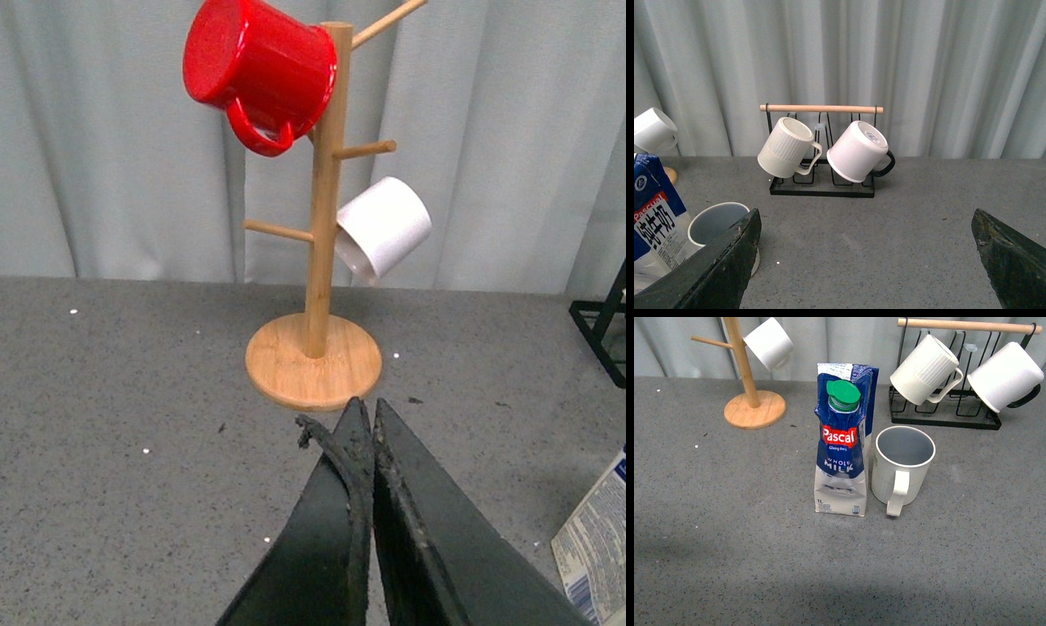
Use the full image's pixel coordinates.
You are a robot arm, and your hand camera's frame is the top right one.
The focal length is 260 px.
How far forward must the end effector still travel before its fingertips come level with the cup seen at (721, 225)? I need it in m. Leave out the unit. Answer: 0.211
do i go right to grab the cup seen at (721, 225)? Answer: no
